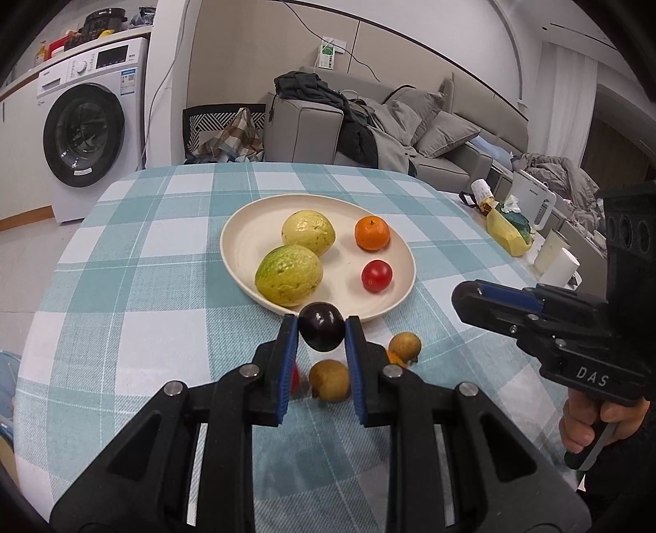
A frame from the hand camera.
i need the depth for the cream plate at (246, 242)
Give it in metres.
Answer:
0.252m
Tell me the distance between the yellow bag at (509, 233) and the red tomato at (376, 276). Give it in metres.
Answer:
0.561m
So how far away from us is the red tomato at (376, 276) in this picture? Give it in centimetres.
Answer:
22.3cm
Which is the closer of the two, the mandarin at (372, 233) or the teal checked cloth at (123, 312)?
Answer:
the teal checked cloth
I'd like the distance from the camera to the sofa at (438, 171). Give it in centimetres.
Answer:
120.2cm
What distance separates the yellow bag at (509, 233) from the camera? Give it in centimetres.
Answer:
53.7cm
